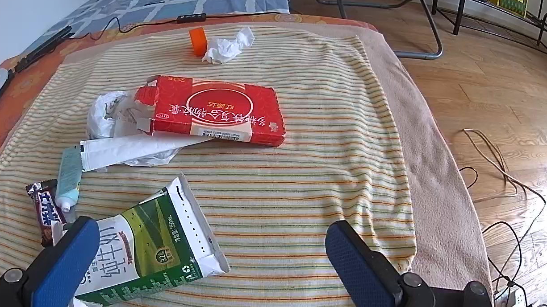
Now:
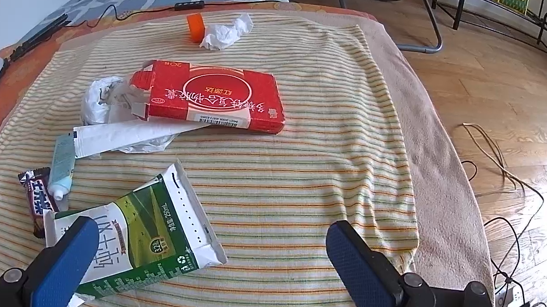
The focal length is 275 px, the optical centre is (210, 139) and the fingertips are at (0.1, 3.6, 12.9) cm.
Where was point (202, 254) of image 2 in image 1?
[206, 263]
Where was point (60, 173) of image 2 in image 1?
[67, 186]
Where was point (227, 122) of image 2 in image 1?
[229, 136]
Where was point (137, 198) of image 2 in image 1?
[143, 211]
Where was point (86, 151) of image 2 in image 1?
[92, 165]
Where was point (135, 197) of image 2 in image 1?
[141, 209]
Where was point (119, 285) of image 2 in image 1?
[126, 293]
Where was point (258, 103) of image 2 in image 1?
[259, 117]
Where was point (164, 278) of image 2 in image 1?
[169, 286]
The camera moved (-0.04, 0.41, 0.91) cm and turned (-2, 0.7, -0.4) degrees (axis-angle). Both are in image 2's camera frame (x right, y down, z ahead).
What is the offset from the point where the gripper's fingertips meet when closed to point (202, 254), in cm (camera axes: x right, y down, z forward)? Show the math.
Match in image 1: (206, 263)
Lens distortion: small
With the camera's turn undone = (206, 263) rotated by (2, -0.7, 0.4) degrees = (202, 252)
Disparity in y = 252 - 254 = -2 px, too small to triangulate
Depth by eye ≈ 18.9 cm
Right of the camera ≈ -0.6 cm
Down from the camera ≈ 8.4 cm
Offset = (right, down, depth) - fingertips = (-0.6, 8.4, 18.9) - (0.1, 3.6, 12.9) = (-0.7, 4.8, 6.0) cm
Between the fingers? no
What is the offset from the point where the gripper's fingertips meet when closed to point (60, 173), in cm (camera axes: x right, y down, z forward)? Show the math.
Match in image 1: (67, 186)
Lens distortion: too large to triangulate
Depth by eye ≈ 26.8 cm
Right of the camera ≈ -16.4 cm
Down from the camera ≈ 3.8 cm
Offset = (right, down, depth) - fingertips = (-16.4, 3.8, 26.8) - (0.1, 3.6, 12.9) = (-16.5, 0.2, 13.9) cm
Between the fingers? no
